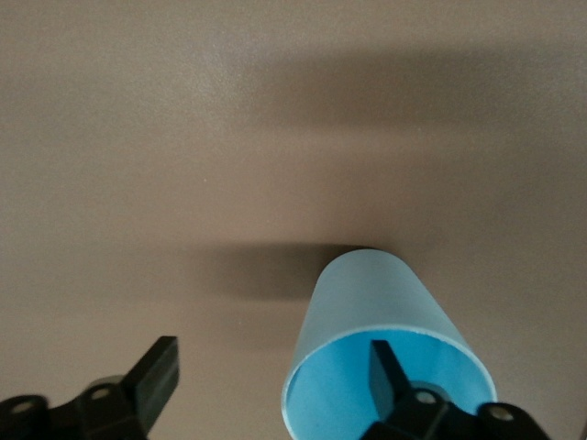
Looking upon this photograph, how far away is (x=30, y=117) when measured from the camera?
0.184 meters

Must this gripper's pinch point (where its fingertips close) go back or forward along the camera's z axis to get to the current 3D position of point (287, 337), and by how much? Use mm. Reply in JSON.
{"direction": "forward", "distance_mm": 56}

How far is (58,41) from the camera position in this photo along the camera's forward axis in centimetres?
17.0

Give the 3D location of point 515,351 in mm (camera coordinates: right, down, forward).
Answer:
(131, 76, 210)

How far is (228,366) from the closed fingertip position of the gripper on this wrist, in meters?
0.082

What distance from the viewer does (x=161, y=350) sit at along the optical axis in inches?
5.45

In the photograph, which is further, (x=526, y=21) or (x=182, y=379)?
(x=182, y=379)

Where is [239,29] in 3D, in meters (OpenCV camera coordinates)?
(-0.026, -0.089, 0.162)

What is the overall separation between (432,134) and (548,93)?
0.053 metres

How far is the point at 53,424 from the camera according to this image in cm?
10.1

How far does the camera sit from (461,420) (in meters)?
0.103

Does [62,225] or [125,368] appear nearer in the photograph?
[62,225]

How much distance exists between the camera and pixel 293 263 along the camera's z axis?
202 millimetres

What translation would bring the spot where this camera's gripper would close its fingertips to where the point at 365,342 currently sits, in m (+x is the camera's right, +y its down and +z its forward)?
(0.049, 0.004, 0.035)

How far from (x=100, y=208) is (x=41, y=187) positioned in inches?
1.36

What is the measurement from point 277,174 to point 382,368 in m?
0.104

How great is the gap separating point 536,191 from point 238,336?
7.30 inches

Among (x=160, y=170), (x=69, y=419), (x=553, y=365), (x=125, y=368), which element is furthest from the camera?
(x=125, y=368)

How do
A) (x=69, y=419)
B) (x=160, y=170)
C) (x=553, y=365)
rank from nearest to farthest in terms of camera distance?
(x=69, y=419), (x=160, y=170), (x=553, y=365)

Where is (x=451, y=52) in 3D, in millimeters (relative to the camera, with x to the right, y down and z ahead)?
(70, -77, 158)

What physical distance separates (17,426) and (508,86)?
0.710 feet

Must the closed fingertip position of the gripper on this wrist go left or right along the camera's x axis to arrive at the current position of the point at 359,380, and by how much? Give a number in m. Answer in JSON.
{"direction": "right", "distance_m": 0.042}

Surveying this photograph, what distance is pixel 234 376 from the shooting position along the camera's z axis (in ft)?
0.770

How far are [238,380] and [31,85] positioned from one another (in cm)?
20.7

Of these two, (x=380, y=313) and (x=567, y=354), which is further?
(x=567, y=354)

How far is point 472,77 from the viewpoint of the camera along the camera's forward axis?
16.1cm

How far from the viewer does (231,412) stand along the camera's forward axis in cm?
24.6
